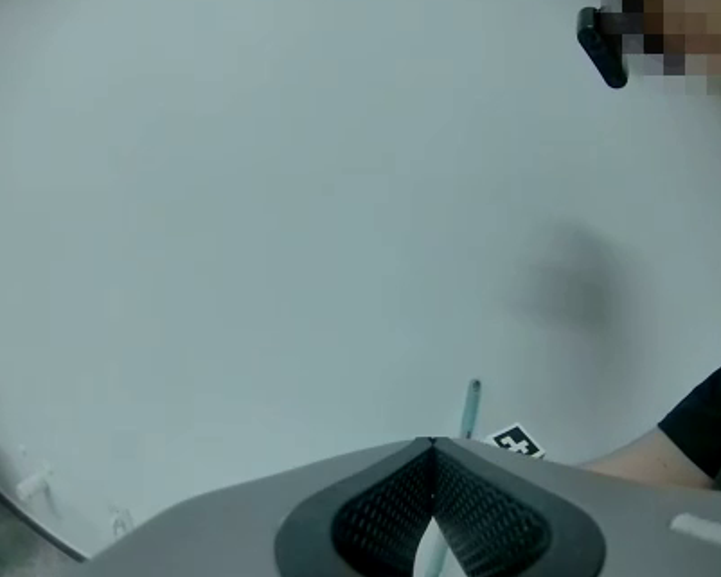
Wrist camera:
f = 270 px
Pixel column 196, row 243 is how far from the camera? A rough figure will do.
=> 47 cm.
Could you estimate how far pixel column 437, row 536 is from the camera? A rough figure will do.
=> 46 cm.
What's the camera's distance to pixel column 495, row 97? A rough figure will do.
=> 45 cm.
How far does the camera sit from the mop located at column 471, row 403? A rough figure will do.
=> 46 cm.
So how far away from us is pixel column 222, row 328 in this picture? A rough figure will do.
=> 47 cm.
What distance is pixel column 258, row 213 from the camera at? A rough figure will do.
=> 47 cm.
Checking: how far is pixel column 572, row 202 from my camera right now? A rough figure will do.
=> 45 cm.
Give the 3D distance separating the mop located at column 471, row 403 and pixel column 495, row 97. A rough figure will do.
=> 62 cm.
